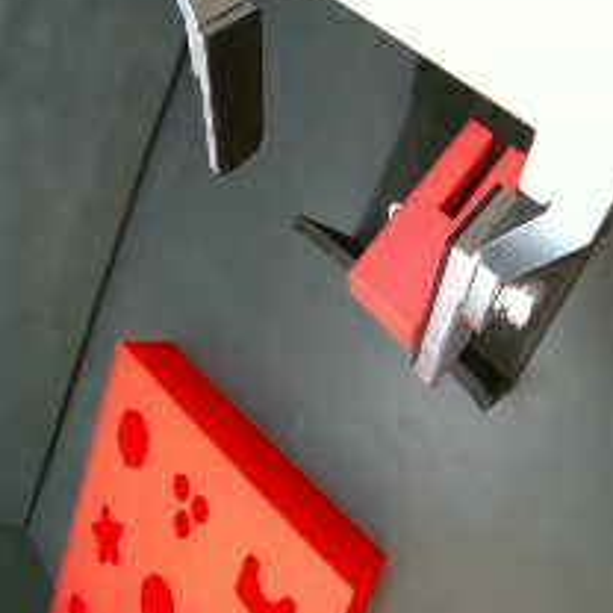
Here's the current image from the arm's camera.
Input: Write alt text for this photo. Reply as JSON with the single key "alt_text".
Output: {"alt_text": "A close-up view past gripper fingers of a red slab with cut-out shapes and a smaller notched red piece on a dark grey surface."}
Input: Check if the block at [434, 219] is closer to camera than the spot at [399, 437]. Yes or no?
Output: Yes.
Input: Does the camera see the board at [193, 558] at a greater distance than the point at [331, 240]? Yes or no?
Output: Yes.
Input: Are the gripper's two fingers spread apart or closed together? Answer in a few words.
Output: Spread apart
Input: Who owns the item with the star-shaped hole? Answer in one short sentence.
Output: The photo can't tell us who owns it.
